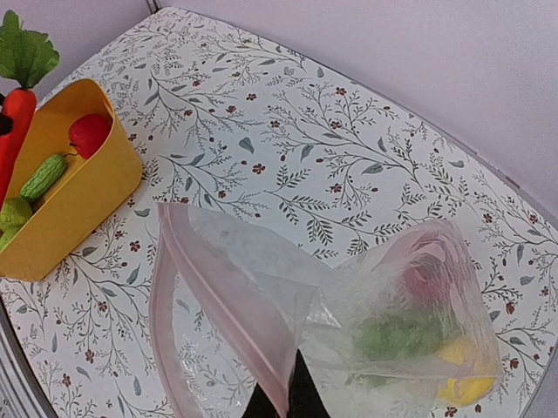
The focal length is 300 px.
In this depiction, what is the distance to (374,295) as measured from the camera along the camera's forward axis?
1.028ft

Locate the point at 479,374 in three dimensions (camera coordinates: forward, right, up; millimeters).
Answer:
(247, 225, -189)

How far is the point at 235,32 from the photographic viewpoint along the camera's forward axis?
0.56 metres

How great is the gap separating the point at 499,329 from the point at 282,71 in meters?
0.52

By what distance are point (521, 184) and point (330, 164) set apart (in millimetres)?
321

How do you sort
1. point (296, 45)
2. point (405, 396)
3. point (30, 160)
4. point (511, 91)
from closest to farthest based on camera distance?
point (405, 396), point (511, 91), point (30, 160), point (296, 45)

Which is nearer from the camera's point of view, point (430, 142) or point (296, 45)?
point (430, 142)

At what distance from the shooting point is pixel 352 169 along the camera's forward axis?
39.0cm

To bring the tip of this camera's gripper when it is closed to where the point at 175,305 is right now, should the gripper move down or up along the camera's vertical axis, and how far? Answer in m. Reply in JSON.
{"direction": "down", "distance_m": 0.067}

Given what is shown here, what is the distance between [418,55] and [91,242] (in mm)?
549

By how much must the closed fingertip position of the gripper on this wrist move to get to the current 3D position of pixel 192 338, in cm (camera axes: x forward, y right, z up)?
(22.0, -10.4, -10.1)

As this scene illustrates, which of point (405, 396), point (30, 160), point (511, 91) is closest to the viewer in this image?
point (405, 396)

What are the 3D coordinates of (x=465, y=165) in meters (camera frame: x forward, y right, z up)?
(0.378, 0.273, 0.061)

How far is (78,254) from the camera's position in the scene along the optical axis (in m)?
0.37

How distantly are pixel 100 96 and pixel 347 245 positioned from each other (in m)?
0.43

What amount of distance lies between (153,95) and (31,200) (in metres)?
0.30

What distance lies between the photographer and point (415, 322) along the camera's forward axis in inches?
11.42

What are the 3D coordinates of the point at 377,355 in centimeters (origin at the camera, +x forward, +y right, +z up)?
(28.0, 10.5, -15.9)

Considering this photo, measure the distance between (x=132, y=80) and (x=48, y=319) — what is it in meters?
0.47

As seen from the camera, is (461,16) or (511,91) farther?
(511,91)

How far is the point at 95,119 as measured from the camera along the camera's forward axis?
39.8 centimetres

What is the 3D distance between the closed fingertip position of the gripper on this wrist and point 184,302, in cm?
27.3

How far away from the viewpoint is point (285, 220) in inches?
14.45

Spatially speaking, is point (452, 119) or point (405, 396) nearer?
point (405, 396)

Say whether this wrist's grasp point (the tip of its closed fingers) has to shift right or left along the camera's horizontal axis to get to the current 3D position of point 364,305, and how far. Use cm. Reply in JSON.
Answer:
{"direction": "right", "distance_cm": 9.2}

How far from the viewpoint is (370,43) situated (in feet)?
1.33

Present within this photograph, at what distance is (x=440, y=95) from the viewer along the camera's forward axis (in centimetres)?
38.3
